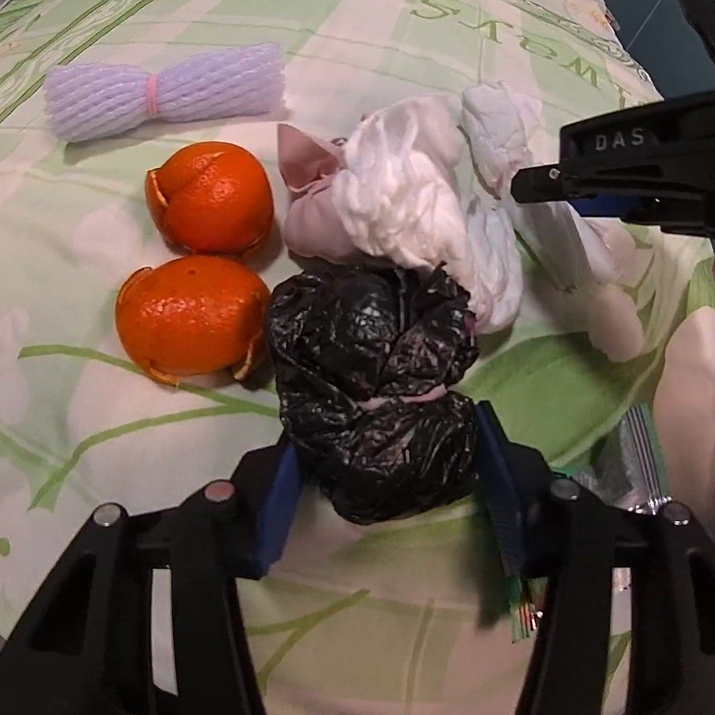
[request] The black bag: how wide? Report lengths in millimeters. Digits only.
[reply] 54
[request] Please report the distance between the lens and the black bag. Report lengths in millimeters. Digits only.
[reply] 104
